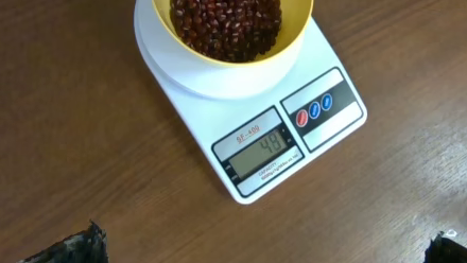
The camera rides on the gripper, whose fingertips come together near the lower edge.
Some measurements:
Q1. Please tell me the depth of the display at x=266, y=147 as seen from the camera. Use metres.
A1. 0.308 m

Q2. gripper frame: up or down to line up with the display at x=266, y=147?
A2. down

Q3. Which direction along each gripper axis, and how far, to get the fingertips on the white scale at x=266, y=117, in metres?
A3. left by 0.004 m; down by 0.051 m; forward by 0.211 m

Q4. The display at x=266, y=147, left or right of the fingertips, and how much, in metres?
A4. left by 0.004 m

